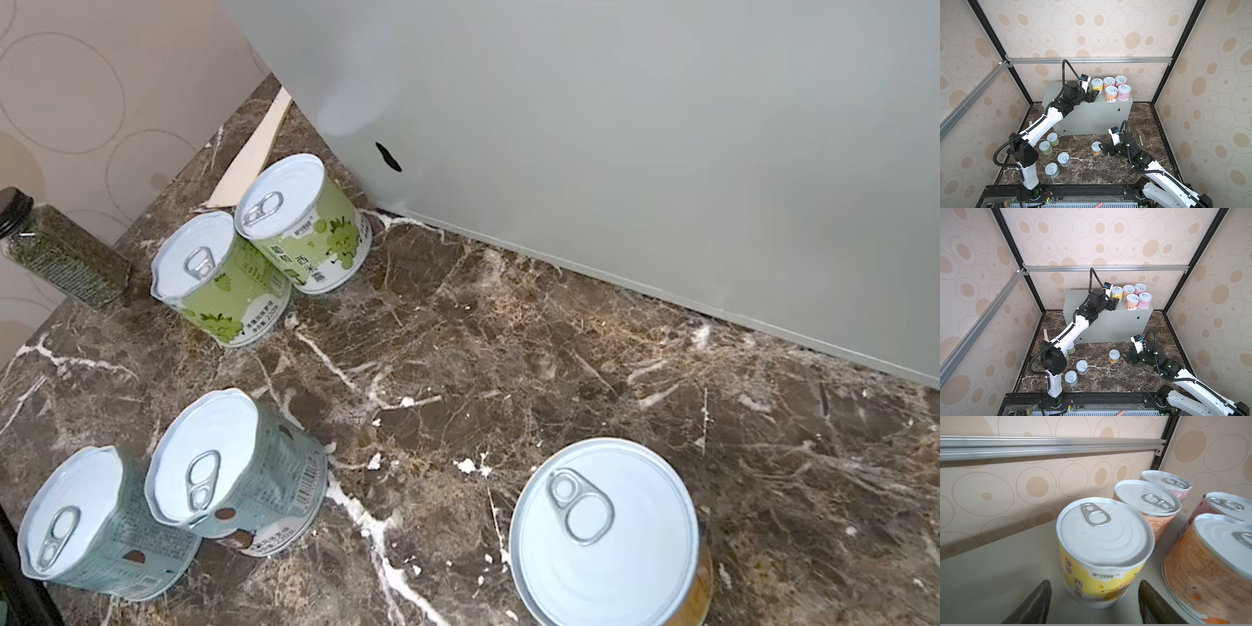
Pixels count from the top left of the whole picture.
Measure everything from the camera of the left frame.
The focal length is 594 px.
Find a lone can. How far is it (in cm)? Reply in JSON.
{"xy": [608, 546], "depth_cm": 22.8}
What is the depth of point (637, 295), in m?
0.353
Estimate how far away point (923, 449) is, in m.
0.261
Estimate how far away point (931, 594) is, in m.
0.235
